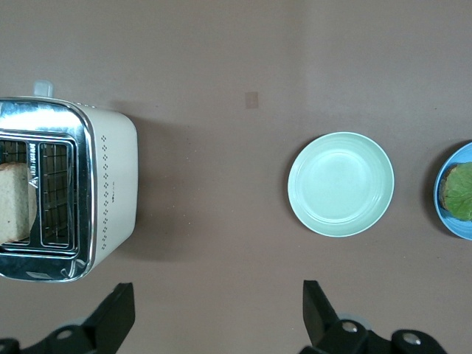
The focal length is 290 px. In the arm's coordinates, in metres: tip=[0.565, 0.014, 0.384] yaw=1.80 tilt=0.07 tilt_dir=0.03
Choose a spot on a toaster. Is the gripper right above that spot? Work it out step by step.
Toaster: pixel (110, 184)
Going straight down, the gripper lands at: (235, 181)
Offset right in the picture ≈ -0.178 m
Offset up in the picture ≈ 0.020 m
Picture right, in the arm's axes = (cos(yaw), sin(yaw)) = (cos(1.80), sin(1.80)) = (-0.227, 0.974)
Picture up, in the arm's axes = (-sin(yaw), cos(yaw)) = (-0.974, -0.227)
Move = offset right × picture right + offset up × picture up = -0.178 × (-0.227, 0.974) + 0.020 × (-0.974, -0.227) = (0.021, -0.178) m
New position = tip + move = (0.565, 0.014) + (0.021, -0.178) = (0.586, -0.164) m
Distance to move = √(0.021² + (-0.178)²) = 0.179 m
Lined up (within 0.02 m)? 0.179 ≥ 0.02, so no
